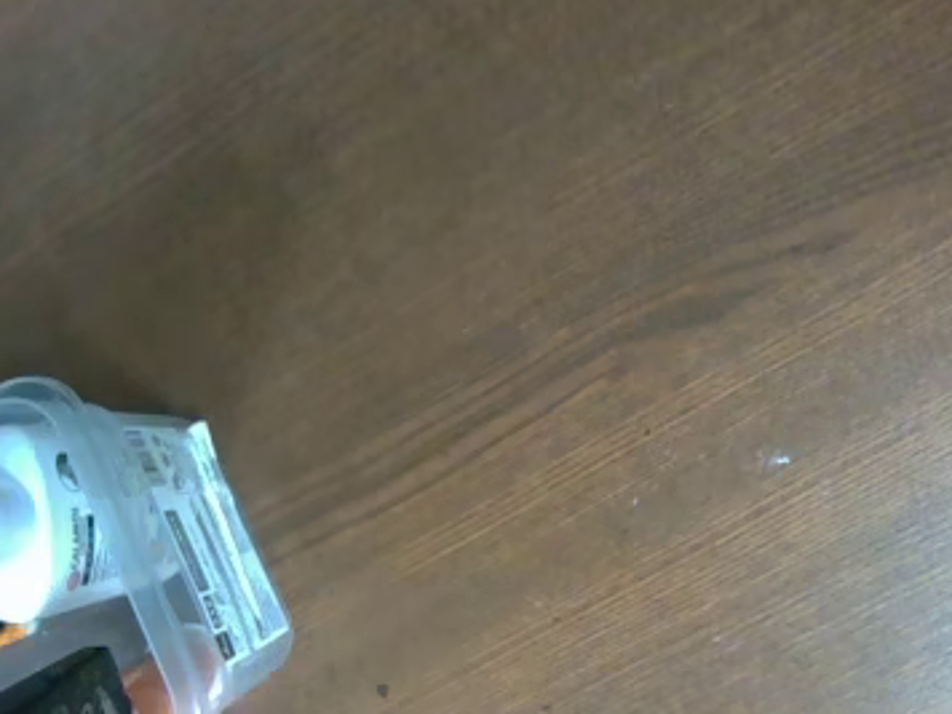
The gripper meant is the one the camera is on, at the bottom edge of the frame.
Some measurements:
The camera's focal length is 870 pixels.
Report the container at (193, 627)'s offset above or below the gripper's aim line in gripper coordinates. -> down: 4.7 in
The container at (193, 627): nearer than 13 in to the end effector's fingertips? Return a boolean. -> true
